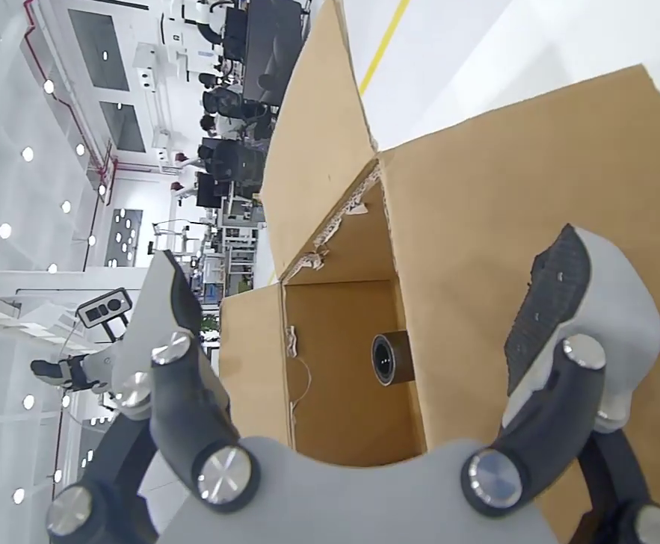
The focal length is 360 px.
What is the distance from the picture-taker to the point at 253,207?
4302mm

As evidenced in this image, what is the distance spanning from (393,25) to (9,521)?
745.7 centimetres

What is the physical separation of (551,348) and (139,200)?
747.1 cm

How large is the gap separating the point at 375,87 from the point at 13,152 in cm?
570.2

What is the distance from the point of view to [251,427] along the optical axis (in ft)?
1.57

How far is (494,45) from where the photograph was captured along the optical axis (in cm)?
29.8

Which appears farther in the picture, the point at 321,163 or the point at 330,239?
the point at 330,239

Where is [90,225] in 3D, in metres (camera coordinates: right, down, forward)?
(-4.249, -0.836, 6.637)

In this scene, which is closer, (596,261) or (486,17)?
(596,261)

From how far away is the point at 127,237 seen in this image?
648.8 centimetres

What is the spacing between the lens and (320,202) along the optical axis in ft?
0.89

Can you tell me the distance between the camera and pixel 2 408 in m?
5.27

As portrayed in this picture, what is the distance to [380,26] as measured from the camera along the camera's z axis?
1995 mm

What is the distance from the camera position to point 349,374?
47.4 cm

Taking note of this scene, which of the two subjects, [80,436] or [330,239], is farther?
[80,436]

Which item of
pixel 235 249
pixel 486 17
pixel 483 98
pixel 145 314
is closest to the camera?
pixel 145 314

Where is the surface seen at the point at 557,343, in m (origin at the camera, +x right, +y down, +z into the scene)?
(0.047, 0.015, 0.071)

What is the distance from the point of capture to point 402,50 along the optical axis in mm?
1734

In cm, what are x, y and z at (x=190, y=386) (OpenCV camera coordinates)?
(-2.8, 2.3, 7.7)

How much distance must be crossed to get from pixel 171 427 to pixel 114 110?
8096 mm

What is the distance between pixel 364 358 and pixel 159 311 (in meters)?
0.41

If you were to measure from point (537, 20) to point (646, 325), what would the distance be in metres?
0.30

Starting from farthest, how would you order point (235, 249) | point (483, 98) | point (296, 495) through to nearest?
point (235, 249), point (483, 98), point (296, 495)
